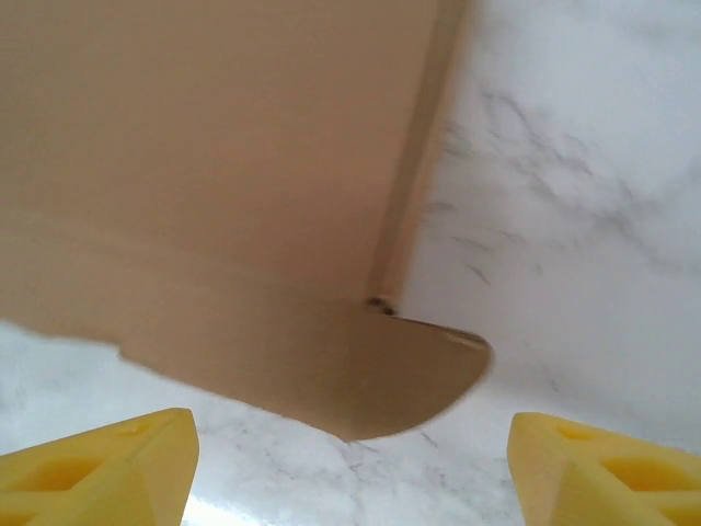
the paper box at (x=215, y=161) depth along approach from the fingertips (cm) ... 12.7
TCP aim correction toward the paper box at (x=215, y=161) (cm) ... left by 6.3, up by 3.4
